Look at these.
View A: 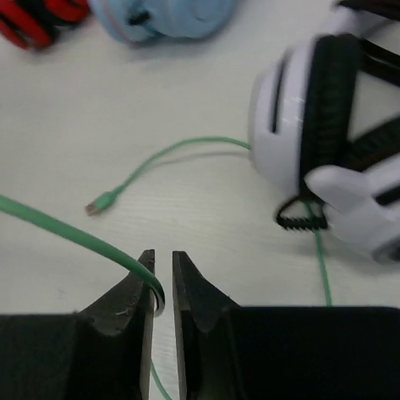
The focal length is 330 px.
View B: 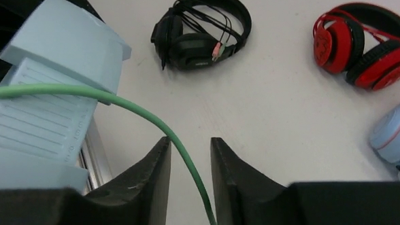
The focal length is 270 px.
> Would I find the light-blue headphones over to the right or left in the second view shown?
Right.
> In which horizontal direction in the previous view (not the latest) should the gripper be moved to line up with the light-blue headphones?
Left.
